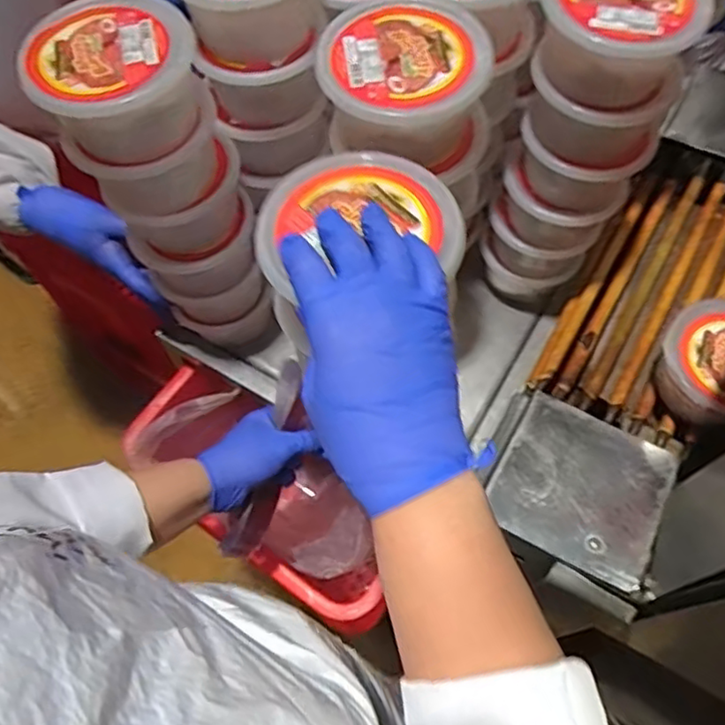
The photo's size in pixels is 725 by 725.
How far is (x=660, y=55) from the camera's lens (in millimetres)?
459

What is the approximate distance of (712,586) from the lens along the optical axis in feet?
1.351

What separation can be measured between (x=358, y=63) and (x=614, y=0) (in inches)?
7.83

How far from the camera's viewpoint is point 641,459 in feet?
1.960

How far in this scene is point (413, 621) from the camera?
0.967 ft

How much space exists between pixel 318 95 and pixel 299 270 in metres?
0.307

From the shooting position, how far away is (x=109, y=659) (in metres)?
0.207

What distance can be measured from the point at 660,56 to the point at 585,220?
0.176m

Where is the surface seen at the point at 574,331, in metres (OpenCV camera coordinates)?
(0.228, -0.033, 0.690)

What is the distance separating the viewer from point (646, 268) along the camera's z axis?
71.5cm

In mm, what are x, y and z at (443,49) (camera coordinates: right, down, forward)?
(56, -215, 437)

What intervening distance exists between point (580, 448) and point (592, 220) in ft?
0.711

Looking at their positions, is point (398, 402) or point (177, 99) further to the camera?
point (177, 99)

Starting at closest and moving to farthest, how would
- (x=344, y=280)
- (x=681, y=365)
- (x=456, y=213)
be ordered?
(x=344, y=280) < (x=456, y=213) < (x=681, y=365)

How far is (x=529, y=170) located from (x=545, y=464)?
0.907 feet

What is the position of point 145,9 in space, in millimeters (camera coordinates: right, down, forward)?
(-158, -257, 466)

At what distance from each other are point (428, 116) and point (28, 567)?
13.52 inches

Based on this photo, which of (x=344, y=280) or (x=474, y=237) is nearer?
(x=344, y=280)

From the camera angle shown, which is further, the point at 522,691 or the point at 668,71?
the point at 668,71

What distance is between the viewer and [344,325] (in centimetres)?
31.1

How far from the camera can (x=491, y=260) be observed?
73.4 cm

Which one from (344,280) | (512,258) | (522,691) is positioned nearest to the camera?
(522,691)

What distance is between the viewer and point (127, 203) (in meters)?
0.519
